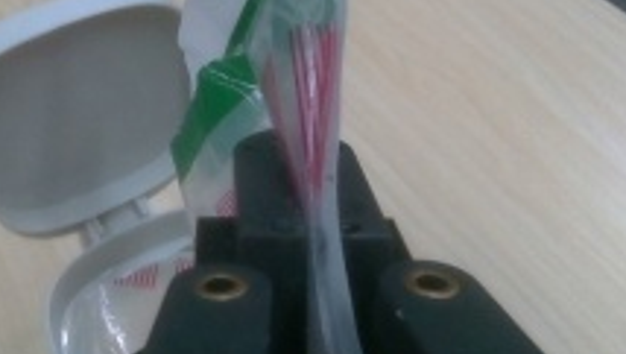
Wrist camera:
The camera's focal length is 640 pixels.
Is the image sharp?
No, the image is rather blurry and low in detail.
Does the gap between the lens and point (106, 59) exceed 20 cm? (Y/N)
N
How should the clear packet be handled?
Grip it gently and keep it steady so the thin plastic doesn't tear or slip.
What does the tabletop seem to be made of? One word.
Wood
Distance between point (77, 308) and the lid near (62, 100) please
6.9 cm
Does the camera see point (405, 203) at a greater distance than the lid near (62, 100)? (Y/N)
Y
